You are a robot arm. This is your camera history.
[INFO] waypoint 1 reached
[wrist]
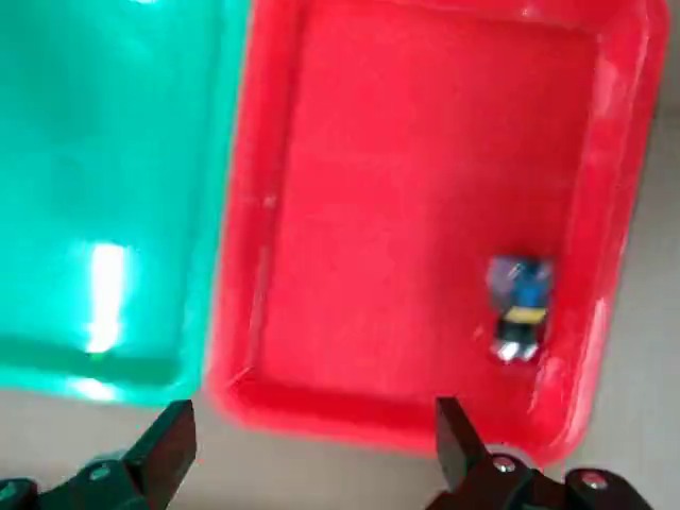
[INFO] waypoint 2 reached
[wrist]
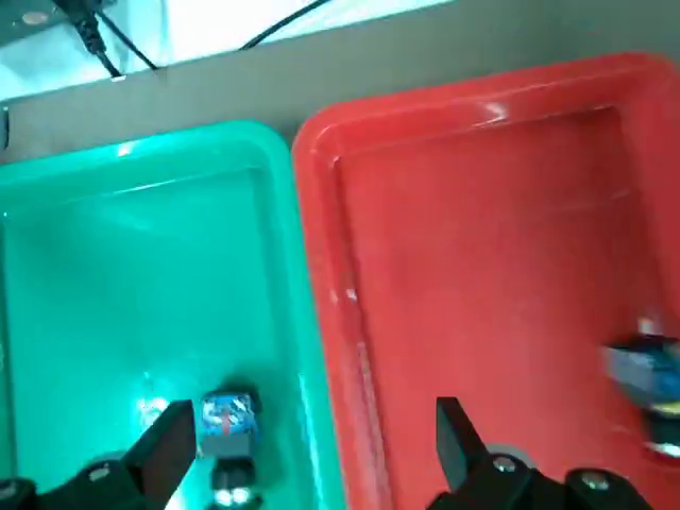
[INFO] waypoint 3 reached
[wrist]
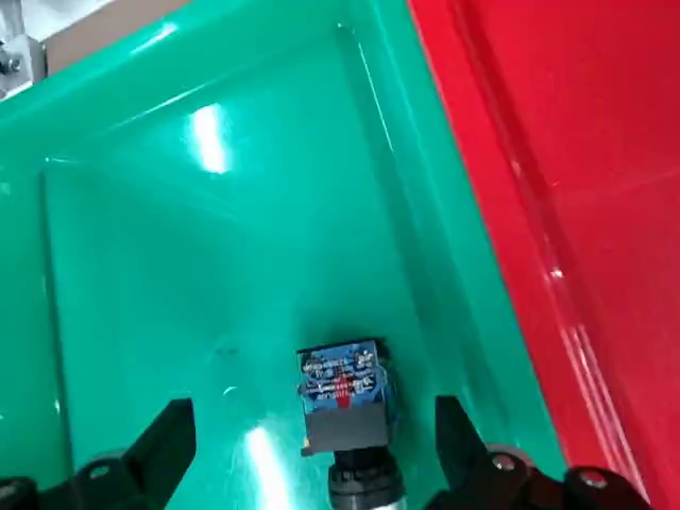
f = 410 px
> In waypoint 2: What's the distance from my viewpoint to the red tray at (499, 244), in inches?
11.5 in
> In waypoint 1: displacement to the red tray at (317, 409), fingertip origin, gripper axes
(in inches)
left: 0.4 in / down: 2.7 in / forward: 5.0 in
